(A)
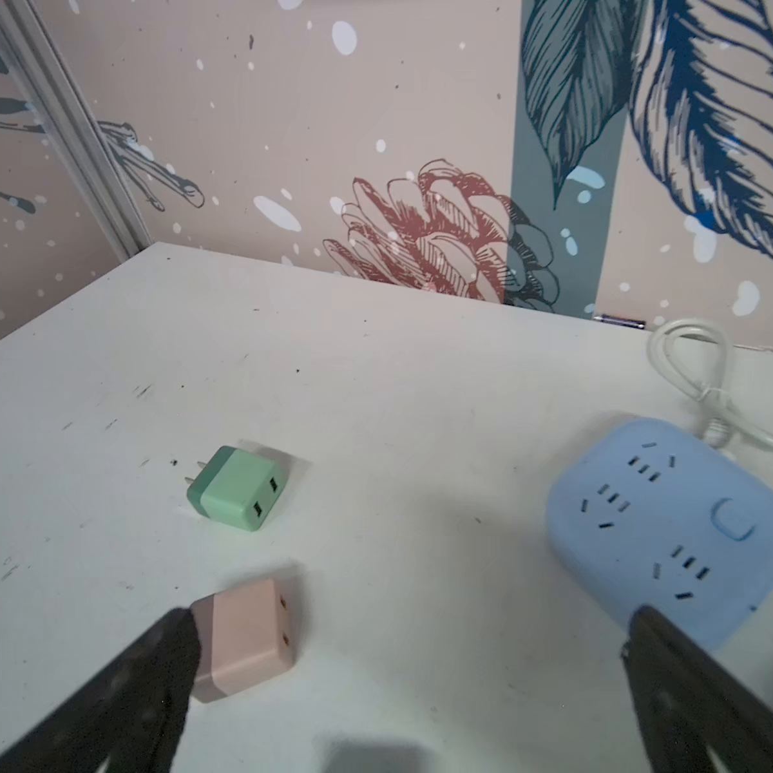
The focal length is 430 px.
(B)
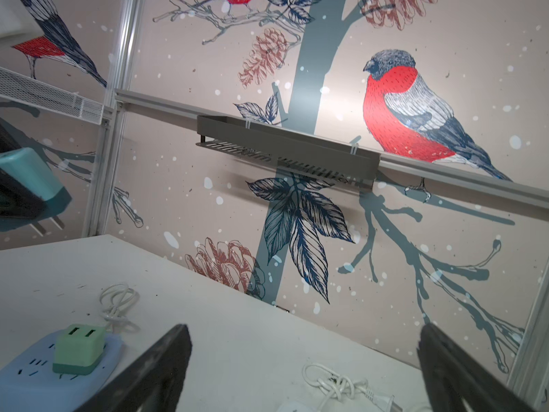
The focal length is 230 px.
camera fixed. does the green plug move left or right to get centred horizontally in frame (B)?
Right.
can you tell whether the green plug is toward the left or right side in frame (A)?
Left.
